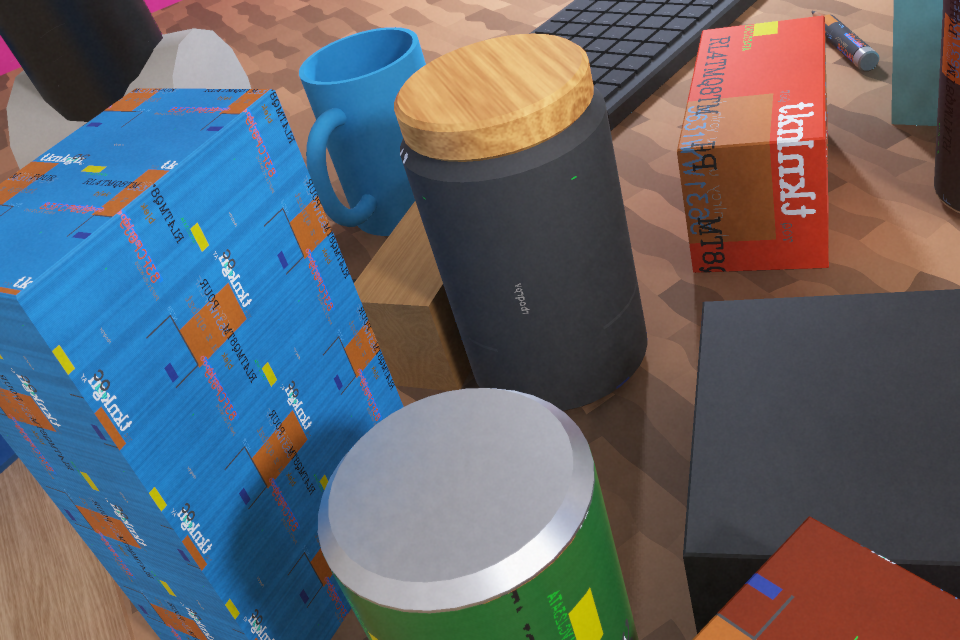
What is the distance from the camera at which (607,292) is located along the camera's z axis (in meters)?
0.371

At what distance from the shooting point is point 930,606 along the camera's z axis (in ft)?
0.705

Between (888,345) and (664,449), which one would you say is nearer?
(888,345)

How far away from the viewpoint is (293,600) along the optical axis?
32.0 cm

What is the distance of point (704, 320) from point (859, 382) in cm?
6.1

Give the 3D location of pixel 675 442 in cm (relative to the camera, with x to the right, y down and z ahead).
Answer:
(7.7, 4.8, 37.5)

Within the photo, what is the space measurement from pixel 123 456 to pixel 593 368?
193 millimetres

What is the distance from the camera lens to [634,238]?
0.488 meters

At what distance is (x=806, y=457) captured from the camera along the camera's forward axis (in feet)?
0.943

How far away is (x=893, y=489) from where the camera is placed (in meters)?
0.271

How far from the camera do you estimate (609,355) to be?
1.266 feet

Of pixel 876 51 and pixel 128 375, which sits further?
pixel 876 51

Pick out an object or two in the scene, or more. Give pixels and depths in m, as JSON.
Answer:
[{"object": "mug", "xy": [361, 125], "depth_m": 0.505}, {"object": "jar", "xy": [526, 216], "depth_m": 0.337}]

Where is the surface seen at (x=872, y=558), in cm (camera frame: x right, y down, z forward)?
(9.3, 5.7, 22.8)

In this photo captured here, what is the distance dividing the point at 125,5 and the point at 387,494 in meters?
0.315

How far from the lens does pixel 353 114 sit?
0.501 m

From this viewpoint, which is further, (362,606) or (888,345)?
(888,345)

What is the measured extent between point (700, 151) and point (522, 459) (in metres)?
0.235
